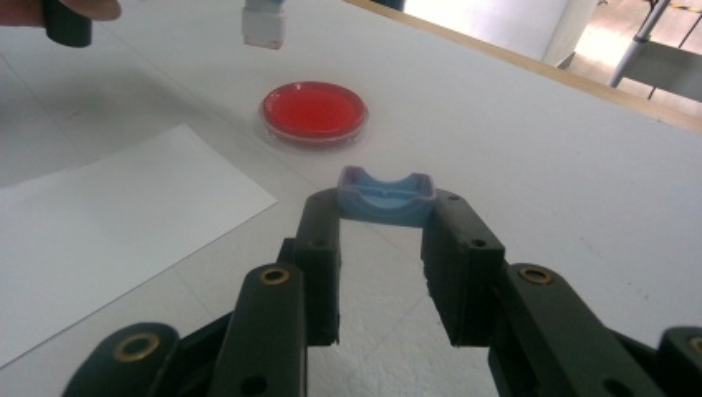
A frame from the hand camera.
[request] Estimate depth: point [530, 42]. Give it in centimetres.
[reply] 149.5 centimetres
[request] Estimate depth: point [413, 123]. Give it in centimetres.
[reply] 28.8 centimetres
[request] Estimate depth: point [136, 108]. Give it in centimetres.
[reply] 27.0 centimetres
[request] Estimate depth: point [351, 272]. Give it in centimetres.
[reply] 18.1 centimetres
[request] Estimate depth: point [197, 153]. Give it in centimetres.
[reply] 23.7 centimetres
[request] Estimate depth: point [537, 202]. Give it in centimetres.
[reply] 23.1 centimetres
